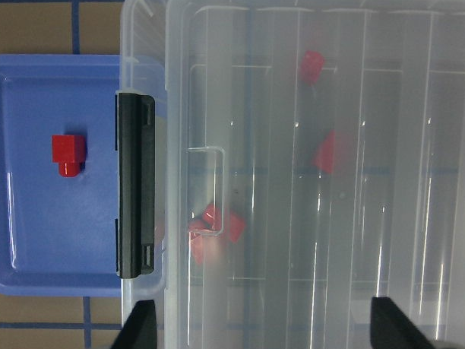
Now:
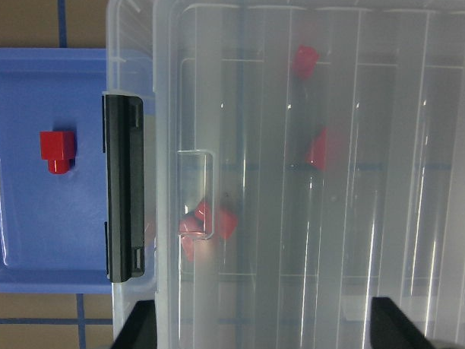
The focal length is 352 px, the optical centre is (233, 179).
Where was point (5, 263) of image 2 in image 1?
[13, 266]
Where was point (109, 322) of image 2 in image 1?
[116, 327]
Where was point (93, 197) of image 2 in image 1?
[101, 200]
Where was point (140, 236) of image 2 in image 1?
[150, 233]
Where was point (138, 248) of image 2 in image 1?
[148, 245]
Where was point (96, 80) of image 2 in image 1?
[107, 86]
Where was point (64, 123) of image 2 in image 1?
[75, 127]
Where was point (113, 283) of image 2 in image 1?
[123, 280]
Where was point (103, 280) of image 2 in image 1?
[111, 284]
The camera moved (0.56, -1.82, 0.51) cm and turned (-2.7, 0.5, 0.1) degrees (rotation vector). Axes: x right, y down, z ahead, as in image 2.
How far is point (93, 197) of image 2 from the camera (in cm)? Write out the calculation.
Match in image 1: (101, 200)
Lens distortion: small
Without the rotation = (101, 200) rotated by (2.7, -0.5, -0.1) degrees = (98, 184)
Parallax in y = 184 - 197 = -13 px
Pixels from centre = 184 - 179 = 5 px
Depth = (focal length · move down - pixels from centre · move ahead) / parallax = (352 · (-1.82) - 5 · 0.51) / (-13) = (-640.64 - 2.55) / (-13) = -643.19 / (-13) = 49.5 cm
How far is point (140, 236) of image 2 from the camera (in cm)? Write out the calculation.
Match in image 1: (150, 233)
Lens distortion: small
Without the rotation = (150, 233) rotated by (2.7, -0.5, -0.1) degrees = (147, 216)
Parallax in y = 216 - 236 = -20 px
Pixels from centre = 216 - 179 = 37 px
Depth = (focal length · move down - pixels from centre · move ahead) / parallax = (352 · (-1.82) - 37 · 0.51) / (-20) = (-640.64 - 18.87) / (-20) = -659.51 / (-20) = 33.0 cm
